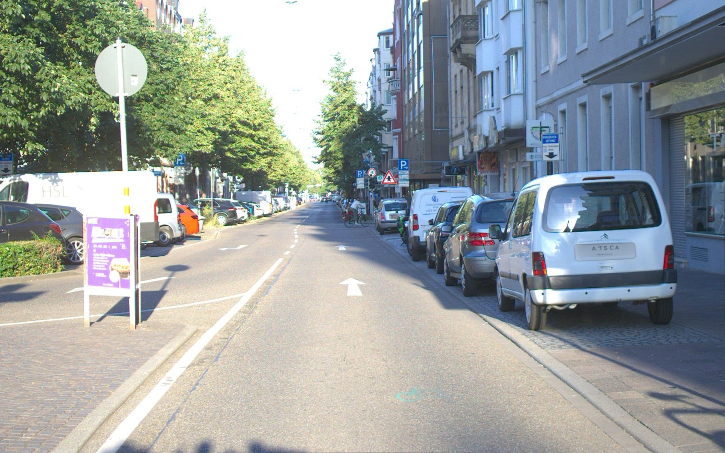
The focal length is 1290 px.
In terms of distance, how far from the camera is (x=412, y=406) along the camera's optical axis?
9822mm

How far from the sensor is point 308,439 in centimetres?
844

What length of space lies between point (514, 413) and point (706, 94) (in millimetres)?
14385

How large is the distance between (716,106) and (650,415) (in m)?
13.8

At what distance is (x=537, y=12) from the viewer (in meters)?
41.9

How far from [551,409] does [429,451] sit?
191cm

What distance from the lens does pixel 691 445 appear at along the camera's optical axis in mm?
8269

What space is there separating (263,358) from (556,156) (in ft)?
76.3

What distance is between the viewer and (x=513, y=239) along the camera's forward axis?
665 inches

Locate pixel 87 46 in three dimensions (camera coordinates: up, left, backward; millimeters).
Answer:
(5025, 7904, -37432)

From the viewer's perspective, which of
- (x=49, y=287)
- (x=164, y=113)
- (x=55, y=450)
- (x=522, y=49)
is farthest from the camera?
(x=164, y=113)

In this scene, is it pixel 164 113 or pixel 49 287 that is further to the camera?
pixel 164 113

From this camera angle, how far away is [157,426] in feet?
28.8

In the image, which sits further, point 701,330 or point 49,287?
point 49,287

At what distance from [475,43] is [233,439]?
4825 centimetres

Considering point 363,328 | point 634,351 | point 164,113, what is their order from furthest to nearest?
point 164,113, point 363,328, point 634,351

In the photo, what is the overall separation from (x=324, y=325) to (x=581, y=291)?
3.37 metres

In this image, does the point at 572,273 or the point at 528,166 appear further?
the point at 528,166

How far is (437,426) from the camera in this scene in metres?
8.97

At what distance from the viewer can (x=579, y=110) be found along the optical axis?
35.6 meters

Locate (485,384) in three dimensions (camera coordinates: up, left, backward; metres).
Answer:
(-1.38, -1.07, -11.08)

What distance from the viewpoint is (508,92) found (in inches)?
1950

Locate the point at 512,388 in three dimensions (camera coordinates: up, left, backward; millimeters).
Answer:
(-1382, -1271, -10784)
